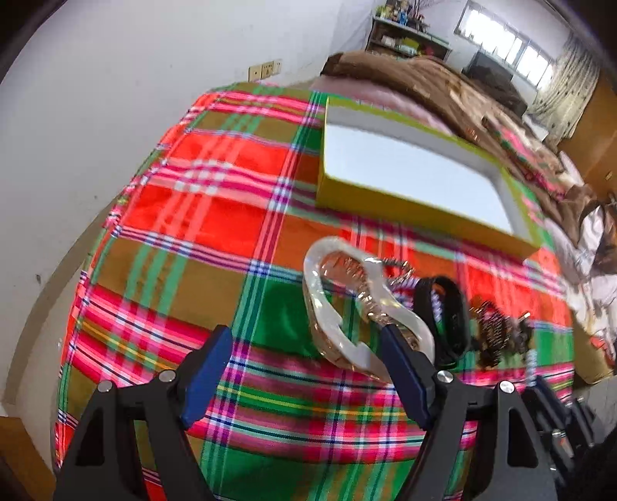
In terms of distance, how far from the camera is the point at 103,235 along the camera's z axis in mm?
144

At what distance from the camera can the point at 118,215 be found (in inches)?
6.06

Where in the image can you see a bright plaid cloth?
(200, 216)

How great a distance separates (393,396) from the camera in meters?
0.128

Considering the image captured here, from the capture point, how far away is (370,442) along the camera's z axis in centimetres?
11.1

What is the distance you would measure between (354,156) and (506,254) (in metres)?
0.209

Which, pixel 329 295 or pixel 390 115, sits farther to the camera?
pixel 390 115

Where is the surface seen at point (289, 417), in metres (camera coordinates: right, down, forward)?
(-0.009, 0.087, 0.115)

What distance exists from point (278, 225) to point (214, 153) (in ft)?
0.338

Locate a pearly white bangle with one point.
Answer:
(328, 319)

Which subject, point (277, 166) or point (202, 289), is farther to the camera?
point (277, 166)

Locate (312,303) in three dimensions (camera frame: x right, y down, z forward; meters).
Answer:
(0.004, 0.019, 0.121)

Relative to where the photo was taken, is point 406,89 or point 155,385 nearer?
point 155,385

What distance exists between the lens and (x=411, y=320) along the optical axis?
0.112m

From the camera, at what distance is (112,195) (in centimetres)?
63.3

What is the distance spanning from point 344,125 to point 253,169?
13.8 centimetres

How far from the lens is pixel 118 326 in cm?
11.9

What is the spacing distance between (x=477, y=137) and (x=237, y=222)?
2.037ft

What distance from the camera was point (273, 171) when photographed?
0.636ft
